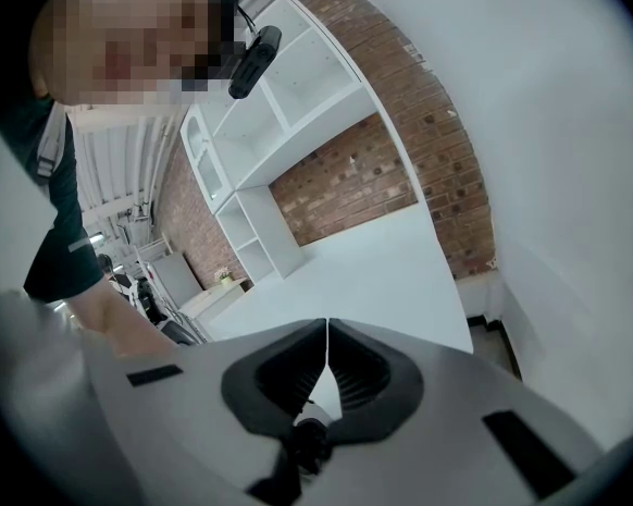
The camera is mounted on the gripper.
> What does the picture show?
A gripper with black jaws points toward a white desk and shelving unit in front of a brick wall, with a person at the left.
> Depth of the point at (345,146) from the viewer (inches)?
Relative to the camera, the point at (345,146) sits at a depth of 27.2 inches.
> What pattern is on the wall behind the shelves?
It has a brick pattern in reddish-brown tones with some darker bricks.
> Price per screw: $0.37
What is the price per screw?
The price per screw is $0.37.
> Is the brick wall near (352,184) less than 20 inches out from the lens?
Nope
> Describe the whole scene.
A tilted wide-angle view shows a white desk with shelves against a brick wall, and a plain white wall to the right. A person in a dark top stands at the left, with more of the room visible behind them. The gripper's black jaws and grey body fill the bottom of the view.
